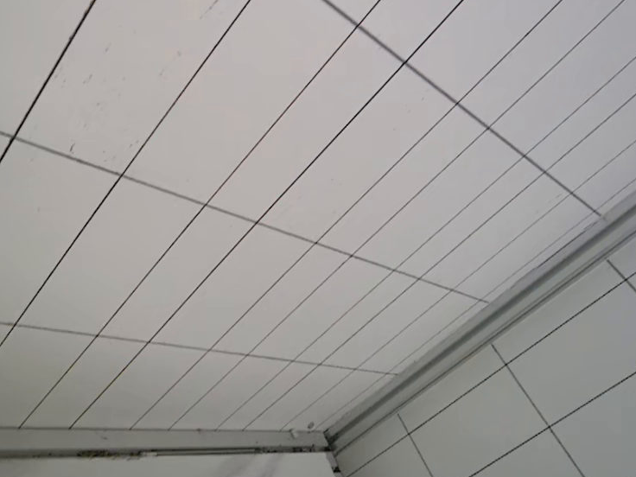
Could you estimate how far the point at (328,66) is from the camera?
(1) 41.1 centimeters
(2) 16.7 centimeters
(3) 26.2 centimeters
1

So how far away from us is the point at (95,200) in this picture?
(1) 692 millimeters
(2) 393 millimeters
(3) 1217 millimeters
2

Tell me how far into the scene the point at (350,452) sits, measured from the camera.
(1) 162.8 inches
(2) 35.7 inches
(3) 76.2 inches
2

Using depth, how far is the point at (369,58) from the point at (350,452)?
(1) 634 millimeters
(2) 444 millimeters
1

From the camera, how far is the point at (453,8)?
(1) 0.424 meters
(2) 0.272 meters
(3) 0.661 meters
1

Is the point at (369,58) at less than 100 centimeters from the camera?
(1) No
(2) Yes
2

